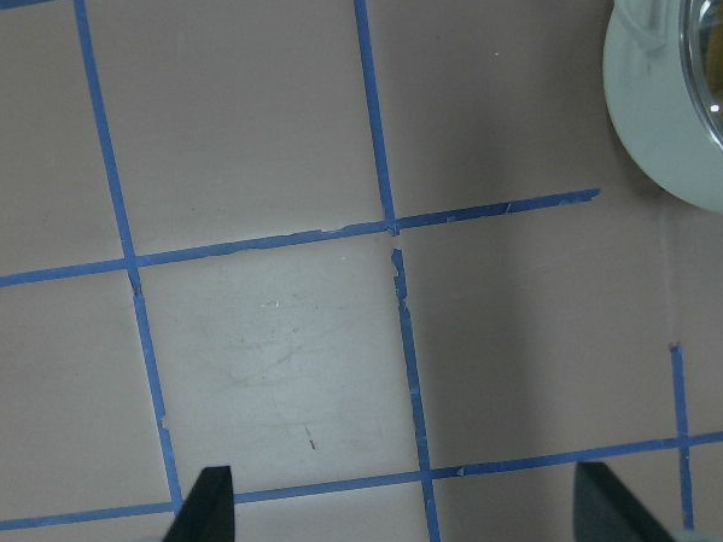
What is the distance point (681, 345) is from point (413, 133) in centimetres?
30.9

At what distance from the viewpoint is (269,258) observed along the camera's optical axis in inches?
19.85

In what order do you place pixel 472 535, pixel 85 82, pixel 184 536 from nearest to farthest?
pixel 184 536
pixel 85 82
pixel 472 535

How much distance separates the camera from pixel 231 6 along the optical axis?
478mm

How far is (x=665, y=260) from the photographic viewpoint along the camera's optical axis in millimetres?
499

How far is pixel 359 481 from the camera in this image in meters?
0.529

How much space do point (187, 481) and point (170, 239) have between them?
232 millimetres

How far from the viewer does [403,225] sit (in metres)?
0.498

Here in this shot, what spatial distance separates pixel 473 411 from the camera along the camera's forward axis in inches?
20.42

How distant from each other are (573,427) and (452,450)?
114 millimetres

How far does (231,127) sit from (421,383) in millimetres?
286

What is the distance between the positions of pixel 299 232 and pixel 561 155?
0.238 m

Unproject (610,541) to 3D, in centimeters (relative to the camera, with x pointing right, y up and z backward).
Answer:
(5.5, -6.0, -12.4)

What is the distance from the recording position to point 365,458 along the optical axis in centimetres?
52.6

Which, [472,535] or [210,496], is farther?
[472,535]

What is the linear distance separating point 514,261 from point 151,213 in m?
0.328

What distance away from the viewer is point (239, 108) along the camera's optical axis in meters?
0.488

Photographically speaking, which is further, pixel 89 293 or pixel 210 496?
pixel 89 293

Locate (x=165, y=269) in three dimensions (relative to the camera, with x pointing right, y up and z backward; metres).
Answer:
(-0.178, 0.001, -0.507)

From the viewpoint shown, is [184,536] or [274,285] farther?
[274,285]

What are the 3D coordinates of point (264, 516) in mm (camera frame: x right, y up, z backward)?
(-93, -236, -536)

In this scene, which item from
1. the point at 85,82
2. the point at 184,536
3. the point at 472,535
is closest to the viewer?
the point at 184,536

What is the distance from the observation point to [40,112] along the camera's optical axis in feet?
1.610
